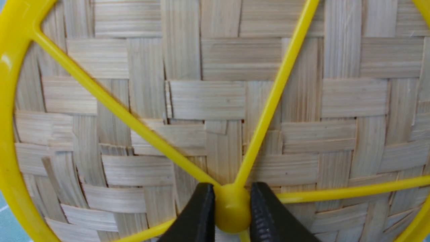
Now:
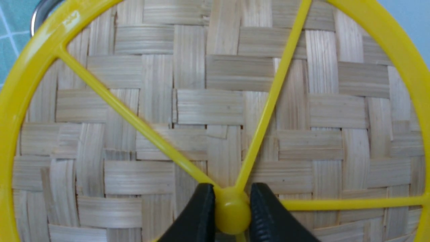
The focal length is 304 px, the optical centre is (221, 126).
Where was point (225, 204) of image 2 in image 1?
moved
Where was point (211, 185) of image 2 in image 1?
on the gripper
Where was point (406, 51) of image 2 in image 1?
out of view
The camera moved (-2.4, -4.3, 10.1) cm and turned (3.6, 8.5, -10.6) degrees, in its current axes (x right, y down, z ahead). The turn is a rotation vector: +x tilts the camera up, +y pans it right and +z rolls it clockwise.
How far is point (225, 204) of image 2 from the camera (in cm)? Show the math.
Same point in image 1: it moved, so can't triangulate
Depth ≈ 10.8 cm
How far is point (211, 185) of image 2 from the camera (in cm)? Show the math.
Same point in image 1: it moves with the camera, so can't triangulate
Depth ≈ 10.9 cm
